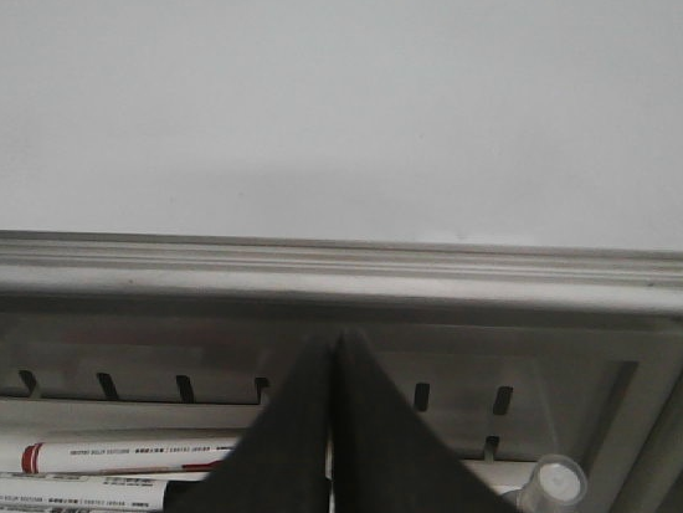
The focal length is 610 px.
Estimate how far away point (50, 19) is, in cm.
20.5
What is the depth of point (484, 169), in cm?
18.8
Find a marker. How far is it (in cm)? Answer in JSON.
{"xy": [190, 453], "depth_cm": 30.5}
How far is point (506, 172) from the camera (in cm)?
18.7
